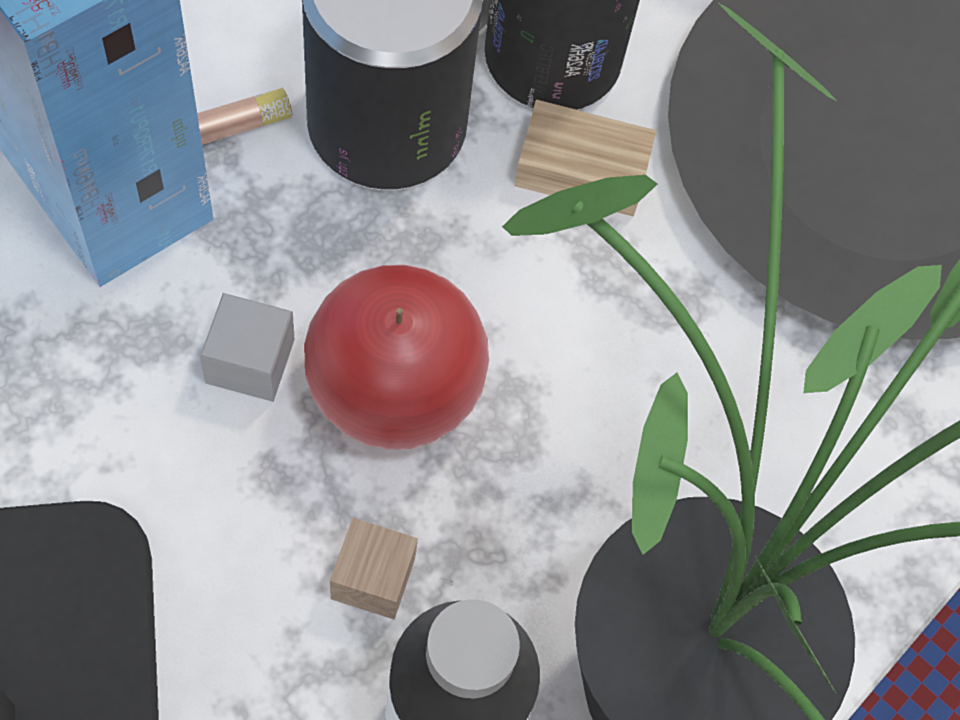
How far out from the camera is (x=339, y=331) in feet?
2.23

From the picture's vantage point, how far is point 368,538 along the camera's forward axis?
0.69m

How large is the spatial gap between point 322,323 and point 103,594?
14.0 cm

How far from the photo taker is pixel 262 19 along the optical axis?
81.2 centimetres

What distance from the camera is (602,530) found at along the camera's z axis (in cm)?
72.4

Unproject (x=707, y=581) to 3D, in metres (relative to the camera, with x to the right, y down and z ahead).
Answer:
(0.083, 0.081, 0.622)

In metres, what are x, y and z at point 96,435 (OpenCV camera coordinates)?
(-0.162, 0.032, 0.724)

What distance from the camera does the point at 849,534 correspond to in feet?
2.40

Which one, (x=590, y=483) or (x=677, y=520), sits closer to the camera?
(x=677, y=520)

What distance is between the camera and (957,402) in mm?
759

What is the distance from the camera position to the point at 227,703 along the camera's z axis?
2.244 ft

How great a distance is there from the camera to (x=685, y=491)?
2.406ft

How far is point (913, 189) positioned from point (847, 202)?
0.03 meters

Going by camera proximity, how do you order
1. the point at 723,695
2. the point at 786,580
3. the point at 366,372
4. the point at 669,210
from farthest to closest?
the point at 669,210 > the point at 366,372 > the point at 723,695 > the point at 786,580

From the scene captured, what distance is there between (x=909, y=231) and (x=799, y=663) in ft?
0.84

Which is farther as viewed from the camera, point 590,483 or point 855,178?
point 855,178

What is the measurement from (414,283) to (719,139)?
184 millimetres
